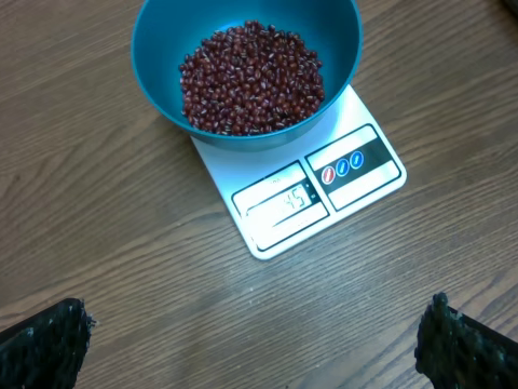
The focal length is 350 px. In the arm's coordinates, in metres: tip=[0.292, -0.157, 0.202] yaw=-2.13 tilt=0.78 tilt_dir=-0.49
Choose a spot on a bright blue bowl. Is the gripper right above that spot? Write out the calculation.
Bright blue bowl: at (177, 22)
Where the gripper would land: (273, 313)
Offset right in the picture ≈ -0.078 m
Offset up in the picture ≈ 0.233 m
Picture right, in the arm's axes = (cos(yaw), sin(yaw)) = (cos(-2.13), sin(-2.13)) = (-0.531, -0.848)
Picture up, in the arm's axes = (-sin(yaw), cos(yaw)) = (0.848, -0.531)
Move = offset right * picture right + offset up * picture up = -0.078 * (-0.531, -0.848) + 0.233 * (0.848, -0.531) = (0.239, -0.058) m
Target = tip + move = (0.292, -0.157) + (0.239, -0.058) = (0.531, -0.215) m
Length of the move = sqrt(0.239^2 + (-0.058)^2) = 0.246 m
Lined up (within 0.02 m)? 0.246 >= 0.02, so no
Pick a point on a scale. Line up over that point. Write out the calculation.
Scale: at (292, 187)
Where the gripper would land: (273, 313)
Offset right in the picture ≈ 0.017 m
Offset up in the picture ≈ 0.104 m
Picture right, in the arm's axes = (cos(yaw), sin(yaw)) = (cos(-2.13), sin(-2.13)) = (-0.531, -0.848)
Picture up, in the arm's axes = (-sin(yaw), cos(yaw)) = (0.848, -0.531)
Move = offset right * picture right + offset up * picture up = 0.017 * (-0.531, -0.848) + 0.104 * (0.848, -0.531) = (0.079, -0.070) m
Target = tip + move = (0.292, -0.157) + (0.079, -0.070) = (0.371, -0.227) m
Length of the move = sqrt(0.079^2 + (-0.070)^2) = 0.106 m
Lined up before moving (within 0.02 m)? 0.106 >= 0.02, so no
